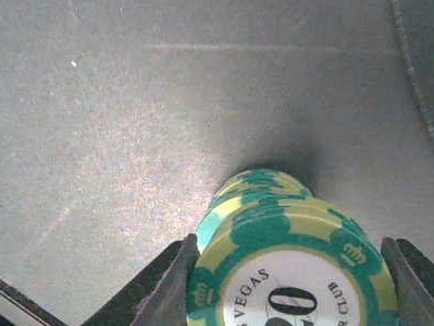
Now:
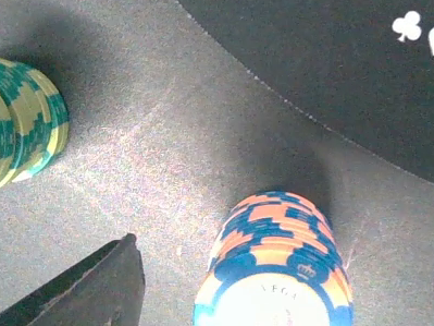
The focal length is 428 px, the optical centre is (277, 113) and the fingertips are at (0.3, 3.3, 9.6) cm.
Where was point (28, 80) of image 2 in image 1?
[279, 182]
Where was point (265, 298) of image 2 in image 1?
out of view
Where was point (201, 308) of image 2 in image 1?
out of view
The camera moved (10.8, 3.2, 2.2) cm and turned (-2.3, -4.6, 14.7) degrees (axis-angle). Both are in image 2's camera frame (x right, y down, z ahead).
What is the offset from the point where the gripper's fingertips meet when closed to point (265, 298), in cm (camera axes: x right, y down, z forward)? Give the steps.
In image 1: out of view, so can't triangulate
Depth by eye ≈ 10.2 cm
Right of the camera = (x - centre x) * depth / focal length = (265 - 277) * 10.2 / 428 = -0.3 cm
Down from the camera = (y - centre y) * depth / focal length = (298 - 113) * 10.2 / 428 = 4.4 cm
Offset = (right, down, depth) - fingertips = (-0.3, 4.4, 10.2) - (0.3, 3.3, 9.6) = (-0.6, 1.1, 0.6) cm
Between the fingers? maybe
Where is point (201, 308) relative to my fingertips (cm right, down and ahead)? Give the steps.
In image 1: out of view, so can't triangulate
Depth by eye ≈ 10.6 cm
Right of the camera = (x - centre x) * depth / focal length = (201 - 277) * 10.6 / 428 = -1.9 cm
Down from the camera = (y - centre y) * depth / focal length = (308 - 113) * 10.6 / 428 = 4.8 cm
Offset = (right, down, depth) - fingertips = (-1.9, 4.8, 10.6) - (0.3, 3.3, 9.6) = (-2.2, 1.5, 1.0) cm
Between the fingers? maybe
